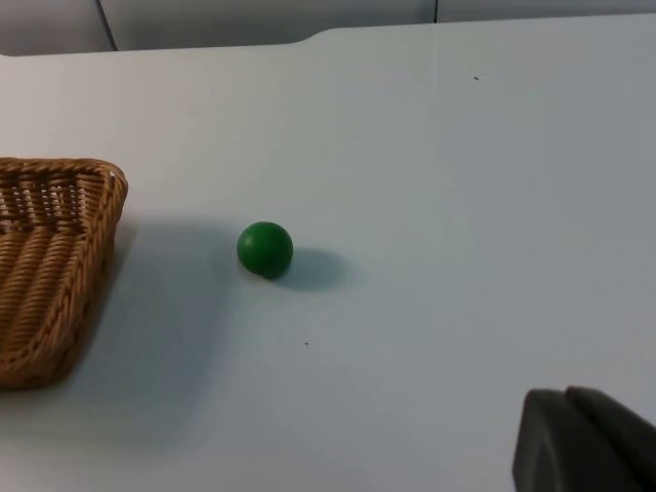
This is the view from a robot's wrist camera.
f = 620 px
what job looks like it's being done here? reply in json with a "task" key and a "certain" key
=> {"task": "probably picking up the green ball and putting it in the basket", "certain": false}
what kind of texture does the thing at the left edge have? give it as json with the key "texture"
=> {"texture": "woven"}
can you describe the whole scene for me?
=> a small green ball sits on a plain white table, with a brown woven basket partly cut off at the left edge. a dark piece, probably part of the gripper, pokes in at the bottom right. there's a grey surface with thin dark lines along the top.
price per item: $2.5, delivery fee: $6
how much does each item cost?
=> $2.5 per item
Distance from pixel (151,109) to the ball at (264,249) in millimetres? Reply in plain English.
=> Taking depth into account, the ball at (264,249) and pixel (151,109) are 279 mm apart.
